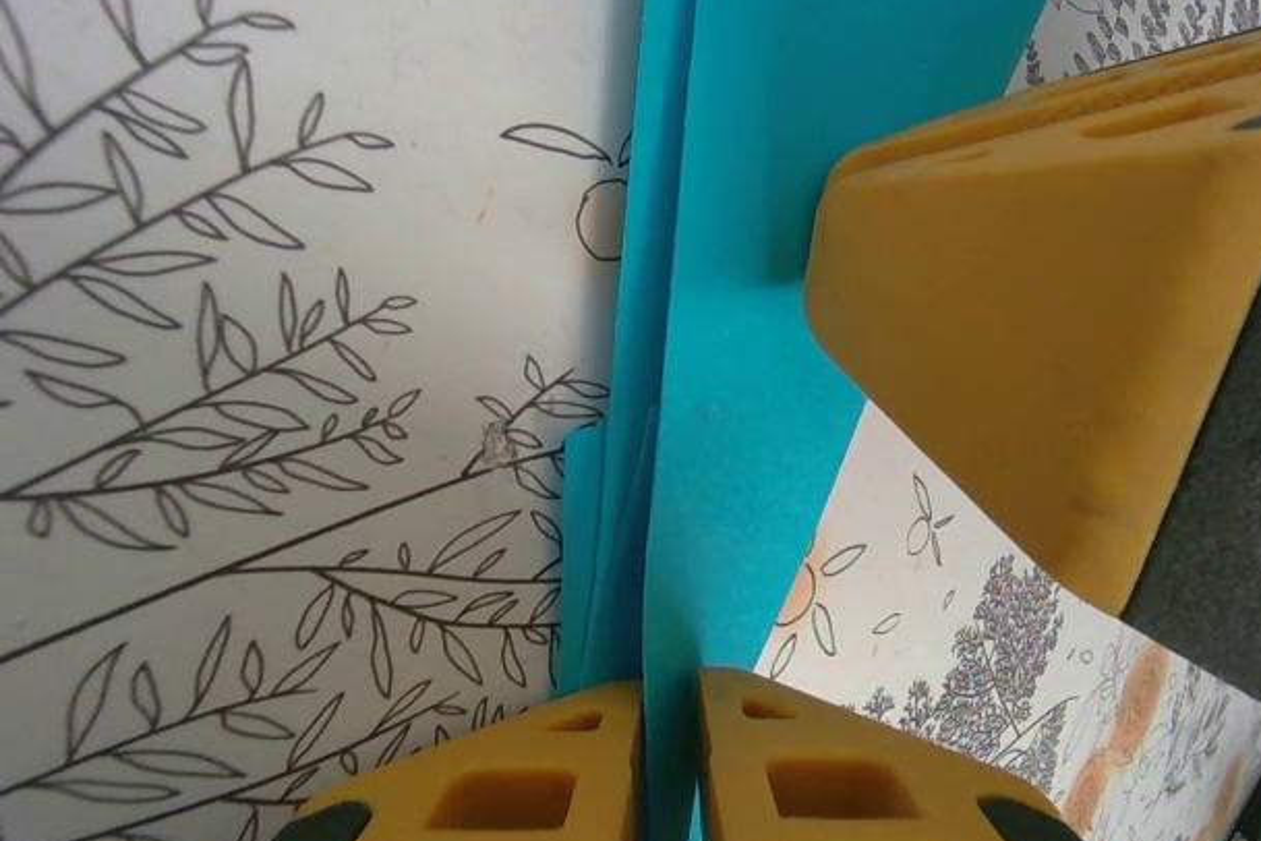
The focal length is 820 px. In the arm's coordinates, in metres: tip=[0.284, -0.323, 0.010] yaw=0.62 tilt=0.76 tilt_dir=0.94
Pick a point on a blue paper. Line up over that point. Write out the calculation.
Blue paper: pixel (849, 25)
Going straight down, the gripper lands at: (670, 712)
Error right in the picture ≈ 0.023 m
Error up in the picture ≈ 0.076 m
Picture right, in the arm's axes = (cos(yaw), sin(yaw)) = (cos(0.62), sin(0.62)) = (0.814, 0.581)
Picture up, in the arm's axes = (-sin(yaw), cos(yaw)) = (-0.581, 0.814)
Move = error right × picture right + error up × picture up = 0.023 × (0.814, 0.581) + 0.076 × (-0.581, 0.814) = (-0.025, 0.075) m
Goal = tip + move = (0.284, -0.323) + (-0.025, 0.075) = (0.259, -0.248) m
Length of the move = √((-0.025)² + 0.075²) = 0.079 m
Lined up already (within 0.02 m)? 0.079 ≥ 0.02, so no
